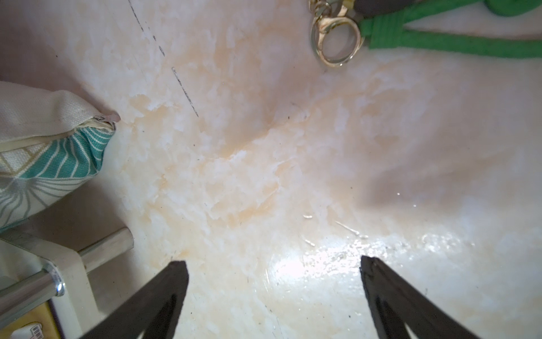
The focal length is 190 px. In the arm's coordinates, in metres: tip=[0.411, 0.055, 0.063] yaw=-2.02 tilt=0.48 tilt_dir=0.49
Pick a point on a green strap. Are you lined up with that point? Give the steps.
Green strap: pixel (387, 31)
Where the gripper would land: (301, 226)
Gap right in the picture: about 0.044 m
Gap up in the picture: about 0.112 m
Picture right, in the arm's axes = (cos(yaw), sin(yaw)) = (cos(-2.02), sin(-2.02)) = (-0.434, -0.901)
Picture up, in the arm's axes = (-sin(yaw), cos(yaw)) = (0.901, -0.434)
Move = gap right * picture right + gap up * picture up = 0.044 * (-0.434, -0.901) + 0.112 * (0.901, -0.434) = (0.082, -0.088) m
New position = tip + move = (0.411, 0.055) + (0.082, -0.088) = (0.493, -0.033) m
Distance to move = sqrt(0.082^2 + (-0.088)^2) = 0.120 m
Lined up (within 0.02 m)? 0.120 >= 0.02, so no
